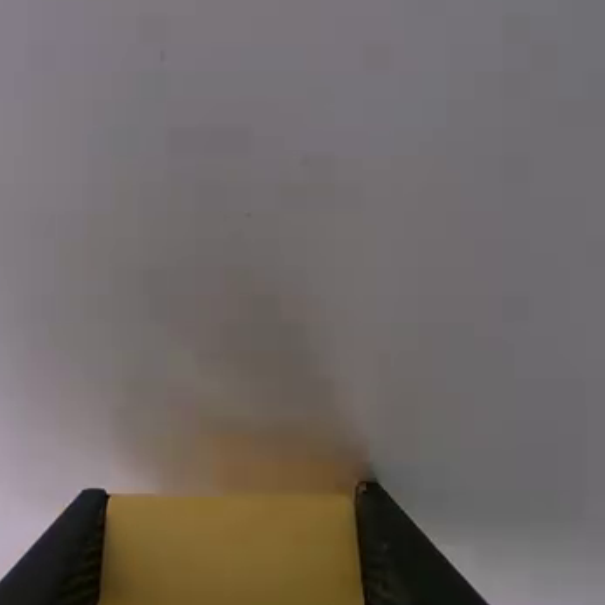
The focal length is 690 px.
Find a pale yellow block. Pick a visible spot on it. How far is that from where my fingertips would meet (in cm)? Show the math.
Where the fingertips would meet: at (230, 525), depth ≈ 9.5 cm
Pale yellow block: at (229, 590), depth ≈ 8.1 cm
Forward = object depth - fingertip depth = 8.1 - 9.5 = -1.4 cm
Right of the fingertips ≈ 0.0 cm
Down from the fingertips ≈ 0.3 cm
Distance = sqrt(forward^2 + right^2 + down^2) = sqrt((-1.4)^2 + 0.0^2 + 0.3^2) = 1.4 cm
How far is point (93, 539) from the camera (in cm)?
7.9
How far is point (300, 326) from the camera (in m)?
0.079
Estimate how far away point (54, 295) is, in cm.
8.8
